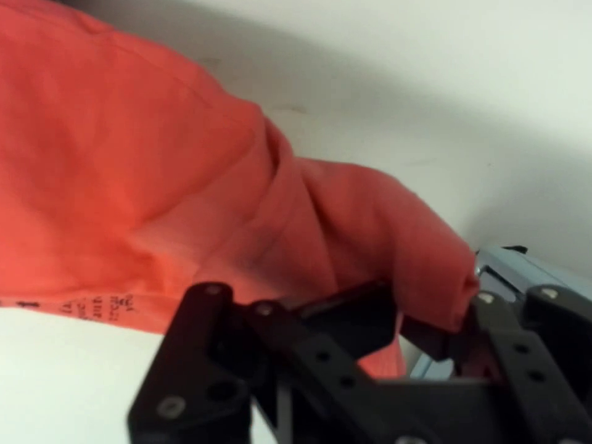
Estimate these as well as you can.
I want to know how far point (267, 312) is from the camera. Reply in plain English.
The camera's distance to point (267, 312) comes out to 4.6 inches.
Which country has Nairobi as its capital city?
Kenya
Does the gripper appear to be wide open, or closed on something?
Closed on something
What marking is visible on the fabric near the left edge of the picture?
Small dark printed lettering
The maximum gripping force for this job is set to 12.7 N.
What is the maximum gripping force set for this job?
12.7 N
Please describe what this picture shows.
A black robotic gripper is holding part of a red piece of fabric above a pale surface, with a grey object partly visible at the right.
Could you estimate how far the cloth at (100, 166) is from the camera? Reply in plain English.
The cloth at (100, 166) lies at roughly 6.0 inches from the camera.
